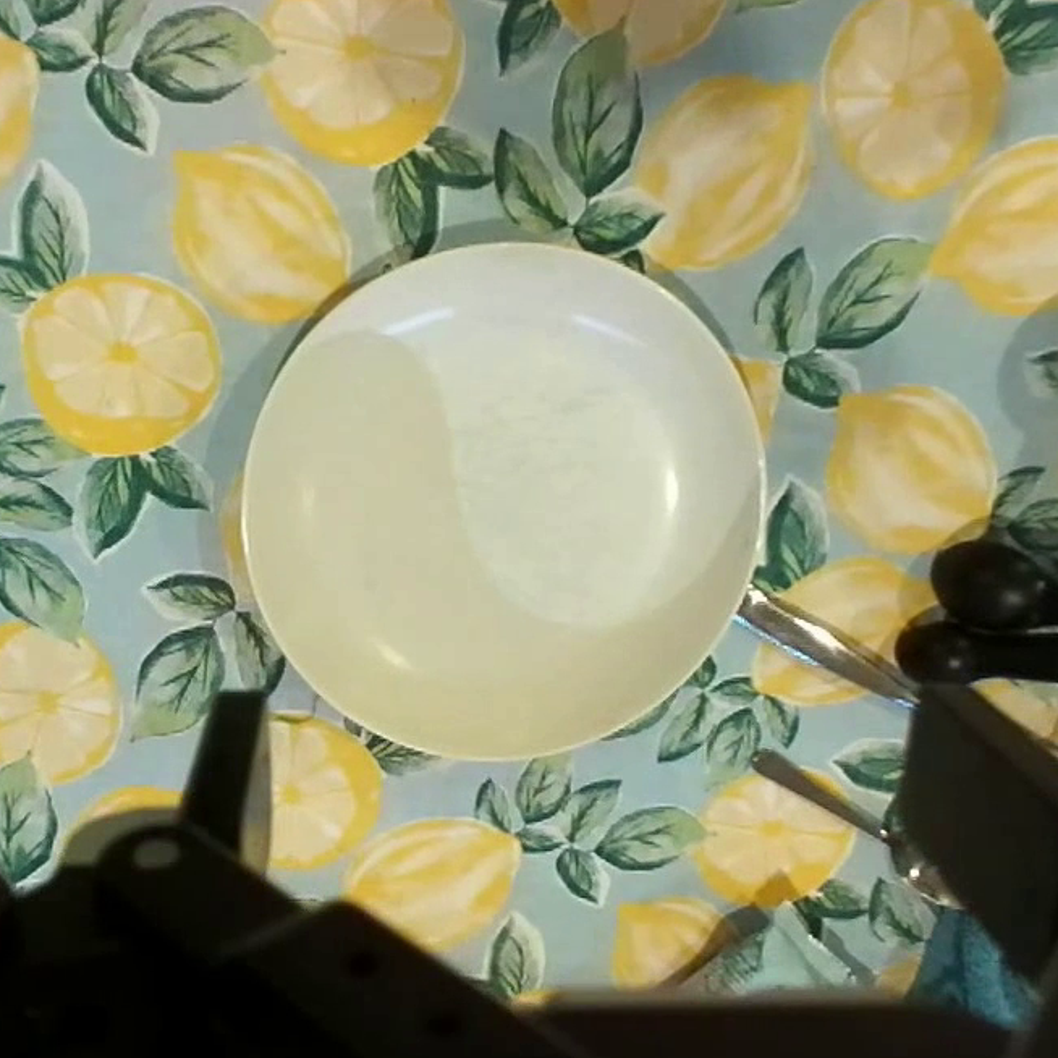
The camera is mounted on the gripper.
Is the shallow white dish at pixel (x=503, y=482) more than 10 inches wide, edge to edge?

No

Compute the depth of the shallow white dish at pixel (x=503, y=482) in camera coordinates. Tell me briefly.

Roughly 19.8 inches from the viewpoint.

